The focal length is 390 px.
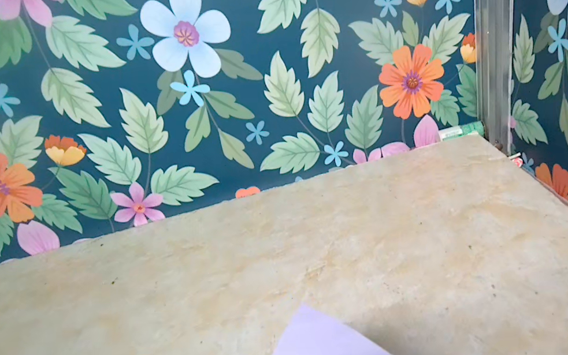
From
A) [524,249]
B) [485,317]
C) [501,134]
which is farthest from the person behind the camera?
[501,134]

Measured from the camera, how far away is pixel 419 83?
46.5 centimetres

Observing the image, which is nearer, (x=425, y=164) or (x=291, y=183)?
(x=425, y=164)

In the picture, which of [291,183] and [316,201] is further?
[291,183]

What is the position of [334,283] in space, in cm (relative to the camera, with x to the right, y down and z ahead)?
(4.6, 8.6, 32.8)

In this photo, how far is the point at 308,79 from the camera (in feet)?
1.51

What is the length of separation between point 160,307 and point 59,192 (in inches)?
8.65

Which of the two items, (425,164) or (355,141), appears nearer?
(425,164)

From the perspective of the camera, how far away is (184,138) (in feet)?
1.60

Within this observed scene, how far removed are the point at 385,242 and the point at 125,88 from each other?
317 millimetres

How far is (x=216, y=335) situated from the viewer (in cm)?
32.1

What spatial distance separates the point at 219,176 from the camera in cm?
50.7

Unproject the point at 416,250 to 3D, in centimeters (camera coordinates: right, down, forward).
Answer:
(12.2, 6.2, 33.3)

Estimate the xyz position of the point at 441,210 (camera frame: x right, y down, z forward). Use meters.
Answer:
(0.162, 0.031, 0.372)

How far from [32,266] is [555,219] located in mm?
582

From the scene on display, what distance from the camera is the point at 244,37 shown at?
44.2 centimetres

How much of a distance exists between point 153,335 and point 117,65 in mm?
264

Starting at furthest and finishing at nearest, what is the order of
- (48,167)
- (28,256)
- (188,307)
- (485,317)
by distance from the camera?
(28,256) > (48,167) > (188,307) > (485,317)

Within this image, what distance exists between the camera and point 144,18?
440mm

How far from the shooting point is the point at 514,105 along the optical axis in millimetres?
424

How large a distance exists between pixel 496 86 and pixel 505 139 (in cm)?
6.5

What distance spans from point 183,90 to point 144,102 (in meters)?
0.04

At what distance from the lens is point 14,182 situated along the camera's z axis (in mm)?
511
